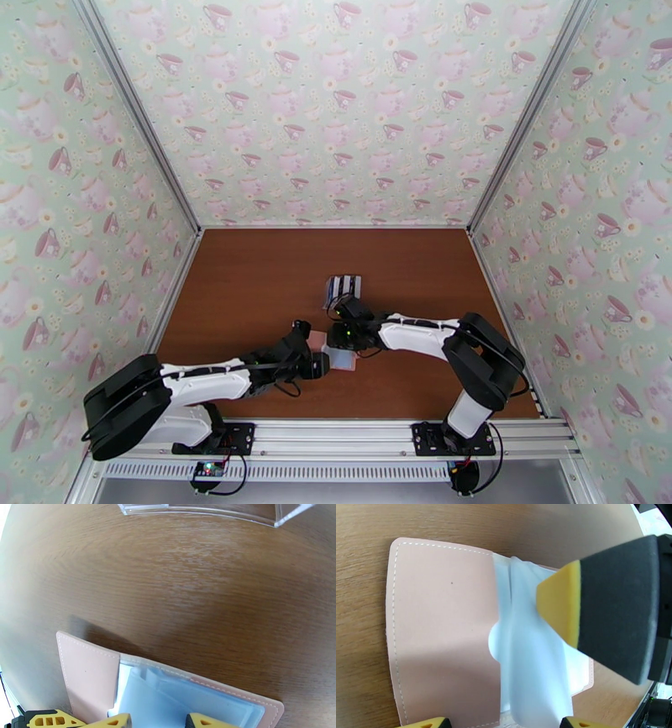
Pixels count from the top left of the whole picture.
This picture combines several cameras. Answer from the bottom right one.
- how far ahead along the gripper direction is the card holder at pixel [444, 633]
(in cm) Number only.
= 2.4
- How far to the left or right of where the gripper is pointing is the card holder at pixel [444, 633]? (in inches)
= left: 1.3
